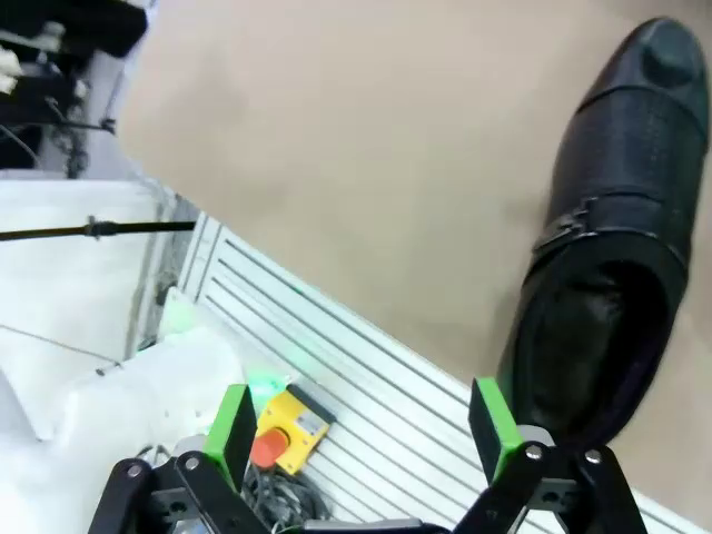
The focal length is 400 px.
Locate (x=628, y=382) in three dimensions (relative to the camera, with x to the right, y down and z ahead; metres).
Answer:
(0.135, 0.053, 0.164)

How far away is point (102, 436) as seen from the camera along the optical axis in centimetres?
35.2

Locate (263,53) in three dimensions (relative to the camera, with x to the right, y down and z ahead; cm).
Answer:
(-8.1, -19.5, 31.2)

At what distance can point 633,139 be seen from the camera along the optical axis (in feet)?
0.53

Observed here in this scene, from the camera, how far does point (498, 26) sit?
0.23m

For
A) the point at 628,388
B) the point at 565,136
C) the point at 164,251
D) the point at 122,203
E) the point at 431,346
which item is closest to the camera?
the point at 628,388

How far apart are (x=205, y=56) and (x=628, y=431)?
488 mm

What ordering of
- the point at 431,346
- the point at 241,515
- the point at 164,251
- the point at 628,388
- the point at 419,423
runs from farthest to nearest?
the point at 164,251 > the point at 419,423 > the point at 431,346 > the point at 628,388 > the point at 241,515

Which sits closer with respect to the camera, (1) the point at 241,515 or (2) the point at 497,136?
(1) the point at 241,515

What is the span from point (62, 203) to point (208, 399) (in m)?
1.35

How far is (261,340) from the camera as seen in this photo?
0.53 m

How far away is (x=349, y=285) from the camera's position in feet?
1.00

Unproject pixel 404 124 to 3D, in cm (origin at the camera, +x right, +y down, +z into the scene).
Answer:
(3.5, -10.7, 27.0)

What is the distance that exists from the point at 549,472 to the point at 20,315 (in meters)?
1.84

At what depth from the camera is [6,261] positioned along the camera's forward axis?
1.11 m

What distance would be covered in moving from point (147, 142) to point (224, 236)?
0.18 meters

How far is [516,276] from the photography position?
0.829 feet

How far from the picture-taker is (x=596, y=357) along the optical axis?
181 millimetres

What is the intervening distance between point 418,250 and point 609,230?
0.14 m

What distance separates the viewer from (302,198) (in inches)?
12.34

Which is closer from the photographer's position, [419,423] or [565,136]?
[565,136]

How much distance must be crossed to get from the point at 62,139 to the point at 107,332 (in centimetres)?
137.3

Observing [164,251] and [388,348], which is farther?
[164,251]
